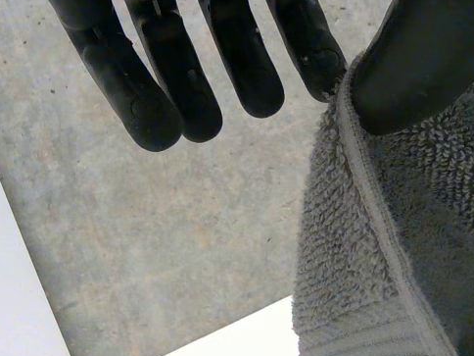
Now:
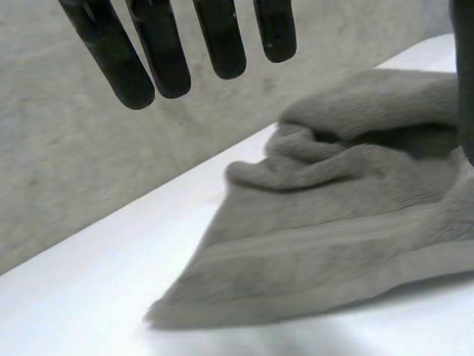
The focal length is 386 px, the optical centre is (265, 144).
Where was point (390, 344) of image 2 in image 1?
out of view
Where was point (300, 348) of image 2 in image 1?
out of view
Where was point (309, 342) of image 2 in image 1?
out of view
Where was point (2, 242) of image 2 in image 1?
[241, 290]
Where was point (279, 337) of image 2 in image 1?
out of view
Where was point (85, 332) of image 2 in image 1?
out of view
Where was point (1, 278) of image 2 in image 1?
[239, 322]
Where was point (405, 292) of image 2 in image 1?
out of view
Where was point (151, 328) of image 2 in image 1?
out of view
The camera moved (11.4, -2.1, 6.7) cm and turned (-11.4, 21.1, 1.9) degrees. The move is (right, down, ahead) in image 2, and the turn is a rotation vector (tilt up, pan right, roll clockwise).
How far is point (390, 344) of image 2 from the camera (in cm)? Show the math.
Same point in image 1: out of view, so can't triangulate
Depth by eye ≈ 21.1 cm
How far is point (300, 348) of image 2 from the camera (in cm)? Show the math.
Same point in image 1: out of view, so can't triangulate
Depth by eye ≈ 23.4 cm
